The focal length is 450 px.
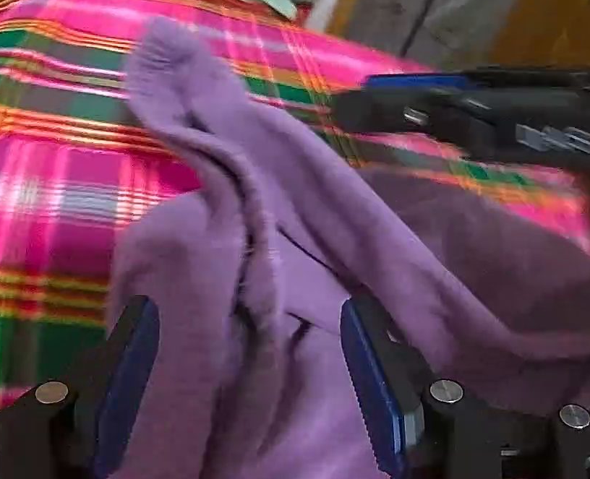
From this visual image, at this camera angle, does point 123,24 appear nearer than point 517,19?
Yes

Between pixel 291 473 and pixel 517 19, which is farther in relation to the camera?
pixel 517 19

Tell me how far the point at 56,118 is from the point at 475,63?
1.96 m

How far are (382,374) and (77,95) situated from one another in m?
0.31

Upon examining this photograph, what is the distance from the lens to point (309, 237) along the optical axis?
24.2 centimetres

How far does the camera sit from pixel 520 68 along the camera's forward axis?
0.615ft

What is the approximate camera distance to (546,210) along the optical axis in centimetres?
46.6

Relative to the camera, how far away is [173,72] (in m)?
0.20

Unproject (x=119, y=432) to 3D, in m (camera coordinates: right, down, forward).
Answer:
(-0.034, 0.039, 0.078)

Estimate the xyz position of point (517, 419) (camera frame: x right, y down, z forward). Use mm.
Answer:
(44, 36, 75)

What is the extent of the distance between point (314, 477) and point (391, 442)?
0.413 ft

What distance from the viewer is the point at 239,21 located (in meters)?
0.50

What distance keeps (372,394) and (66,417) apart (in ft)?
0.20

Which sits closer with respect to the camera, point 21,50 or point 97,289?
point 97,289

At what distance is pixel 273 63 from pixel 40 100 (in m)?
0.25

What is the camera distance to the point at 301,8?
1.05 m

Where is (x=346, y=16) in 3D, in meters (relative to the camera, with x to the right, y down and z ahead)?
(0.180, -0.716, 1.311)

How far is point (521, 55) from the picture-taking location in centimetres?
153.0

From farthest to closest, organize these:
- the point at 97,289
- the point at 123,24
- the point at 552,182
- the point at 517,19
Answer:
the point at 517,19 > the point at 552,182 > the point at 123,24 > the point at 97,289

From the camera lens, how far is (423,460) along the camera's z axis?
7.1 cm

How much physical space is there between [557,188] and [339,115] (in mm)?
488

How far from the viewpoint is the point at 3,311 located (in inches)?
7.12

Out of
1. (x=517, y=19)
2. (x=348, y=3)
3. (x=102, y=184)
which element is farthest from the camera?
(x=517, y=19)
